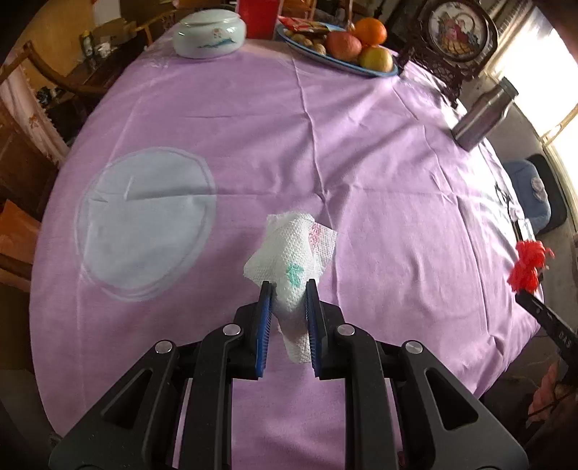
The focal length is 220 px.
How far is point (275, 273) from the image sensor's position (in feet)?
0.388

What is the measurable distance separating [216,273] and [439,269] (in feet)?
0.794

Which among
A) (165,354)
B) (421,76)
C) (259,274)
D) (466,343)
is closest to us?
(165,354)

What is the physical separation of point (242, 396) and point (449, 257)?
274 millimetres

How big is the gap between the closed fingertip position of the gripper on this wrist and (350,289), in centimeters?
8.2

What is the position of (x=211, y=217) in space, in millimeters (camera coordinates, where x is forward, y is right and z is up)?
(189, -69, 13)

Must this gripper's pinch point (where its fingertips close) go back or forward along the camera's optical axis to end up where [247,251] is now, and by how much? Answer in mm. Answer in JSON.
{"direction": "forward", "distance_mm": 53}

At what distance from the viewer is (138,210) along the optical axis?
175 millimetres

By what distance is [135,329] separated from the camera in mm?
137

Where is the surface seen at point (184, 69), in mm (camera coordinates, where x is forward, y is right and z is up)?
(271, -178, 276)

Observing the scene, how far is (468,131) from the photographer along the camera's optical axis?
328mm

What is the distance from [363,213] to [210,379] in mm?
208

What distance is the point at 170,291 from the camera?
157mm

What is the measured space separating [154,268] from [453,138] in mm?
569

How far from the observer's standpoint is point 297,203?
21.1 cm

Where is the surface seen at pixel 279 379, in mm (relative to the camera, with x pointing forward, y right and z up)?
(147, -8, -116)

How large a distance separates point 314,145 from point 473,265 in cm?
27.7

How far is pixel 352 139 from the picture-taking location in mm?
266

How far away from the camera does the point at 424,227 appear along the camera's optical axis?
9.31 inches

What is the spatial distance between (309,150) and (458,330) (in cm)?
28.5

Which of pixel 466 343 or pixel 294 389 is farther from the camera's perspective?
pixel 466 343

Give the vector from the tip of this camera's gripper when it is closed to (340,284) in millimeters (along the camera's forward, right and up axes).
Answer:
(59, 45, -12)

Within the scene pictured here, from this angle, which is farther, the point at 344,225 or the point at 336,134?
the point at 336,134

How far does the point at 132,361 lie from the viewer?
12.4 cm

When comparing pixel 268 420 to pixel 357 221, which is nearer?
pixel 268 420

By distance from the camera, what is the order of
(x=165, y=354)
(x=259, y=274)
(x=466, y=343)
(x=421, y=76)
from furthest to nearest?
(x=421, y=76) → (x=466, y=343) → (x=259, y=274) → (x=165, y=354)

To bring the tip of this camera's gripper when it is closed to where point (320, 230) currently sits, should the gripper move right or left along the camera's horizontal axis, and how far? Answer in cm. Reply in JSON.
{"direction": "right", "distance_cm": 2.2}
